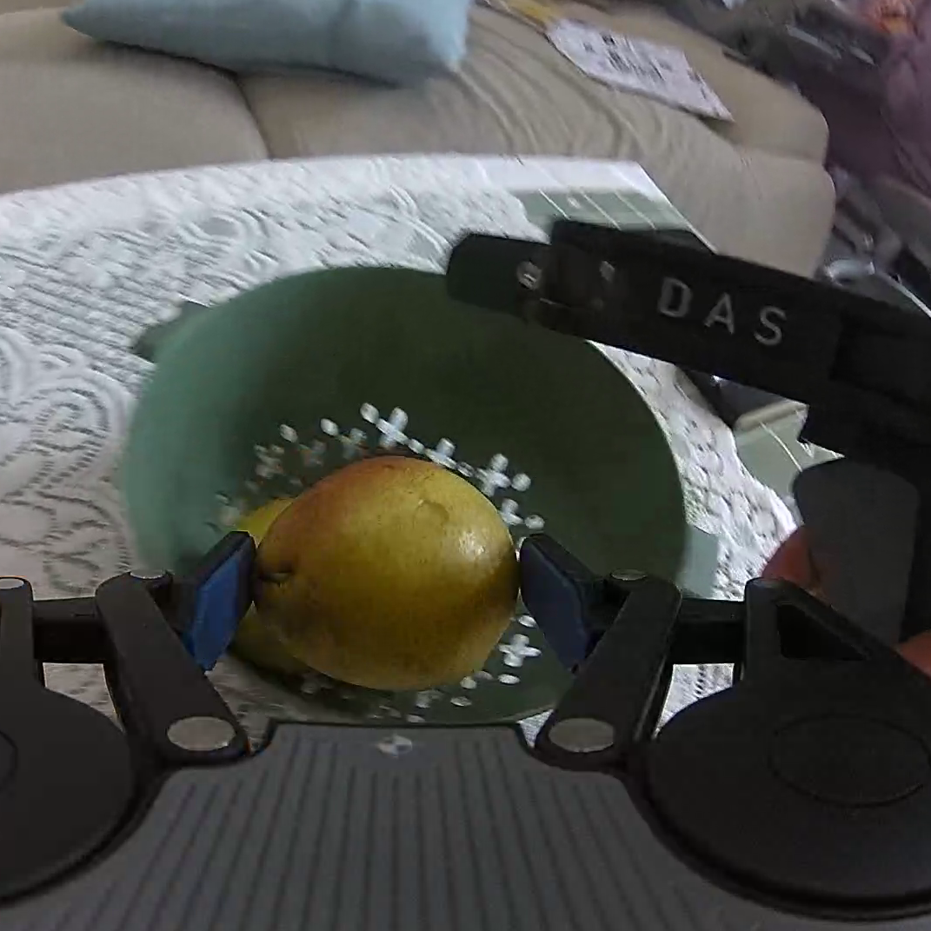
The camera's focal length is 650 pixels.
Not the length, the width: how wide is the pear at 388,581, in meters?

Around 0.054 meters.

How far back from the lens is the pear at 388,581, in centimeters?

Around 12.3 centimeters.

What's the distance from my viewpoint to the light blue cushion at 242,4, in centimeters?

Around 58.4 centimeters.

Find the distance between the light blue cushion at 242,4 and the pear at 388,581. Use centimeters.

Around 65.9 centimeters.

